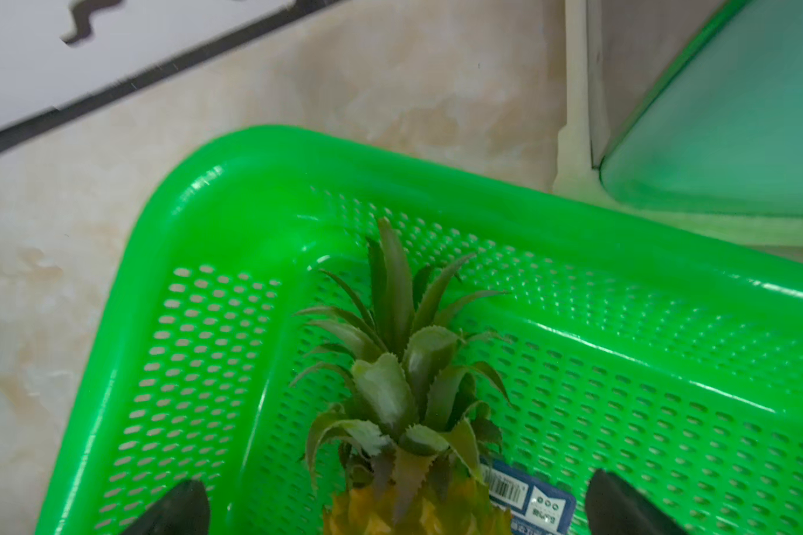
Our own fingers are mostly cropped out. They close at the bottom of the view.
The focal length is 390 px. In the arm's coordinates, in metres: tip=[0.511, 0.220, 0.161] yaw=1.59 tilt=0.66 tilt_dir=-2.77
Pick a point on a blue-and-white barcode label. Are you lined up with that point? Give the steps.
Blue-and-white barcode label: at (530, 509)
Spot straight below the gripper: (435, 443)
Error right in the picture ≈ 0.037 m
Error up in the picture ≈ -0.048 m
Picture right, in the arm's axes = (cos(yaw), sin(yaw)) = (cos(1.59), sin(1.59)) = (-0.019, 1.000)
Picture up, in the arm's axes = (-sin(yaw), cos(yaw)) = (-1.000, -0.019)
Move = error right × picture right + error up × picture up = 0.037 × (-0.019, 1.000) + (-0.048) × (-1.000, -0.019) = (0.047, 0.038) m
Target = tip + move = (0.511, 0.220) + (0.047, 0.038) = (0.558, 0.258) m
Distance to move = √(0.047² + 0.038²) = 0.060 m
Lined up (within 0.02 m)? 0.060 ≥ 0.02, so no
